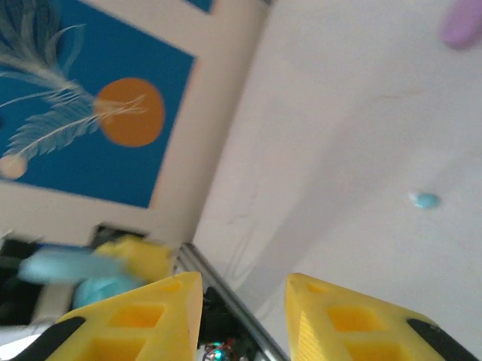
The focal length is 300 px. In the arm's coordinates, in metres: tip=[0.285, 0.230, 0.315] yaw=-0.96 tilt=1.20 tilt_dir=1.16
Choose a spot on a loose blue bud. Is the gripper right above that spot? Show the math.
Loose blue bud: at (426, 200)
Going straight down, the gripper lands: right of the picture
Offset right in the picture ≈ -0.048 m
Offset up in the picture ≈ 0.119 m
Picture right, in the arm's axes = (cos(yaw), sin(yaw)) = (cos(-0.96), sin(-0.96)) = (0.574, -0.819)
Picture up, in the arm's axes = (-sin(yaw), cos(yaw)) = (0.819, 0.574)
Move = offset right × picture right + offset up × picture up = -0.048 × (0.574, -0.819) + 0.119 × (0.819, 0.574) = (0.070, 0.108) m
Goal = tip + move = (0.285, 0.230) + (0.070, 0.108) = (0.355, 0.338) m
Length of the move = √(0.070² + 0.108²) = 0.129 m
Lined up (within 0.02 m)? 0.129 ≥ 0.02, so no
